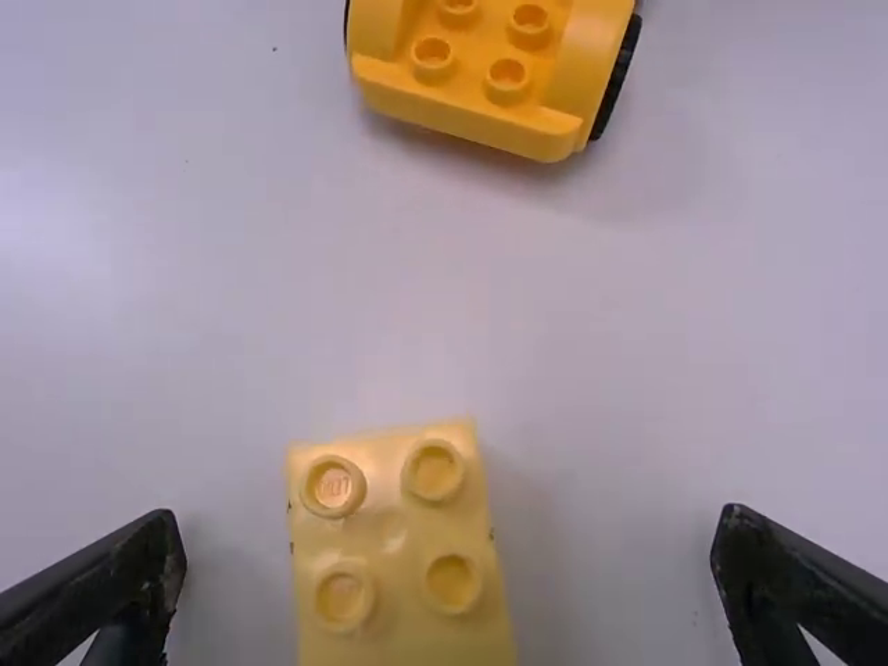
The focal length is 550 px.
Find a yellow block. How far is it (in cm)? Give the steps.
Pixel: (398, 579)
Endpoints: (292, 558), (493, 543)
Apparent size = sqrt((493 - 292)^2 + (558 - 543)^2) = 202 px
Real size ≈ 3.0 cm
Depth = focal length * real size / apparent size = 550 * 3.0 / 202 = 8.2 cm
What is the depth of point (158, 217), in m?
0.125
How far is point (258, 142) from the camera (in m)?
0.131
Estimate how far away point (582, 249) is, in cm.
12.3
